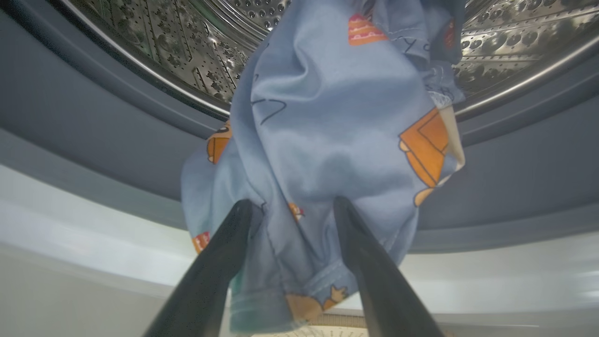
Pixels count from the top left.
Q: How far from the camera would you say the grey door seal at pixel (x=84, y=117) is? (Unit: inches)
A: 4.3 inches.
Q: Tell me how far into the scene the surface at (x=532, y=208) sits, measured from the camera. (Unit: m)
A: 0.081 meters.
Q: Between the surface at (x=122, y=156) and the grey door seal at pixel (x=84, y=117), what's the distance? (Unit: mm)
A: 26 millimeters.
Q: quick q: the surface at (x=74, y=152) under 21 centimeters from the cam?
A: Yep.
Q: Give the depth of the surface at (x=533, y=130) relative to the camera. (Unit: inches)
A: 3.5 inches.
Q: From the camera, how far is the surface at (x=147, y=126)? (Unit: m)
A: 0.132 meters.
